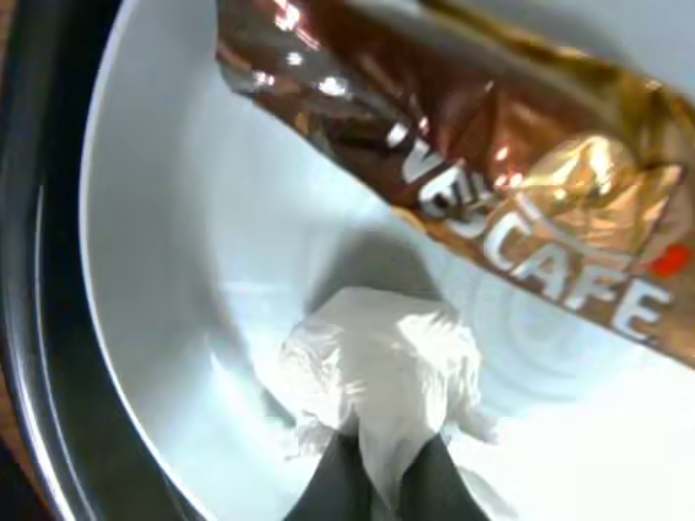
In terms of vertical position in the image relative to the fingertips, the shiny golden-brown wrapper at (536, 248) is further up.
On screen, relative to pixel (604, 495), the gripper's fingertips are higher.
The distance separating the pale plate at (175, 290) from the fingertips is 0.057 m.
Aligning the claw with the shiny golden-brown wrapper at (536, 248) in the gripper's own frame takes 0.029 m to the right and 0.034 m up.
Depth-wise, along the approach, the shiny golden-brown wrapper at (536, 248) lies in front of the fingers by 0.014 m.
